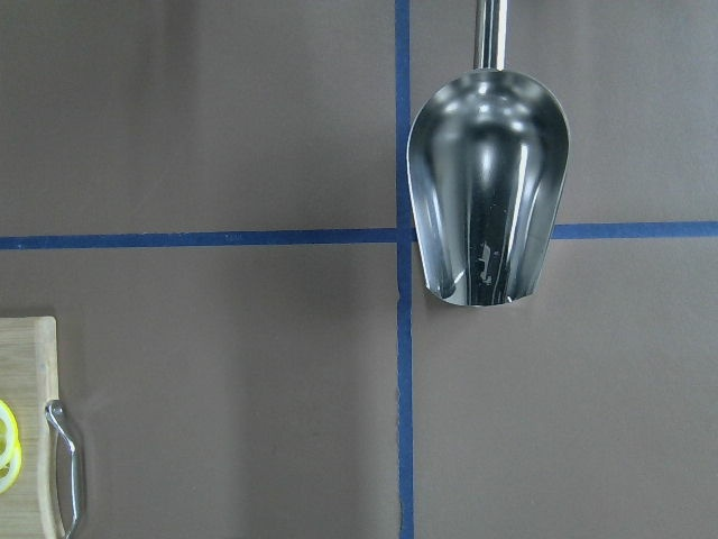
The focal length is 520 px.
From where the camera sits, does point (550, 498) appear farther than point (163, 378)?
No

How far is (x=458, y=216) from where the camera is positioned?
1.078ft

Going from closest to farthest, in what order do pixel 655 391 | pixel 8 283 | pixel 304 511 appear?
pixel 655 391 → pixel 304 511 → pixel 8 283

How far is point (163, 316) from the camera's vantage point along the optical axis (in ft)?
1.242

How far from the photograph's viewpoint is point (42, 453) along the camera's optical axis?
372 millimetres

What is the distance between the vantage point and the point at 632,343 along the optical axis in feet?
1.128

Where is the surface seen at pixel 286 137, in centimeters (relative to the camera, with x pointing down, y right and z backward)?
(-9.3, -5.3, -37.0)

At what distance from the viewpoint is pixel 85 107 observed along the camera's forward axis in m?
0.387

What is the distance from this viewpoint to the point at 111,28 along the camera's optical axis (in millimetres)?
385

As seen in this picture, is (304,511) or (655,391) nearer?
(655,391)

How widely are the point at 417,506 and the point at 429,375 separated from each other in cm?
9.1

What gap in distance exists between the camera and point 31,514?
37.3 cm

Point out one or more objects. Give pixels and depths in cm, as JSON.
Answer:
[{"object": "metal scoop", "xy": [488, 186], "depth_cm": 32.2}]

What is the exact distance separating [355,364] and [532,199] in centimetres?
16.1

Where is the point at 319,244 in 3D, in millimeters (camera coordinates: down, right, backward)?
(-17, -29, -367)

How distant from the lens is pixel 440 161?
0.324 m

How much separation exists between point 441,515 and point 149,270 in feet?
0.887

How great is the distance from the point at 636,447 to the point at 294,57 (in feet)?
1.164
